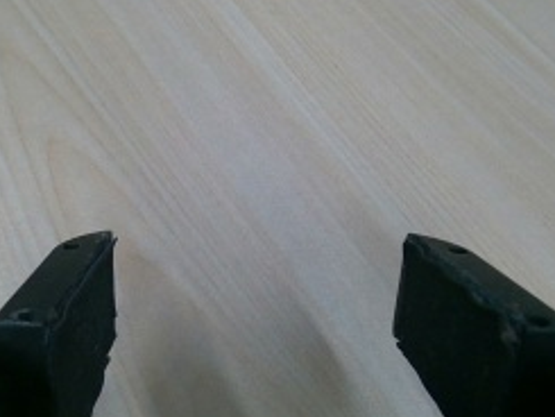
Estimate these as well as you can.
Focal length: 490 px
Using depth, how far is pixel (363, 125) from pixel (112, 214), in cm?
8.2 centimeters

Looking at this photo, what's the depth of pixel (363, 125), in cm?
16.1 centimeters

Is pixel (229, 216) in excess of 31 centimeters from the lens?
No

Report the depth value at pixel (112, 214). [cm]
13.4 centimeters

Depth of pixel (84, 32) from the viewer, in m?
0.160 meters

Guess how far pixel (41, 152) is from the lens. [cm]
13.8 centimeters

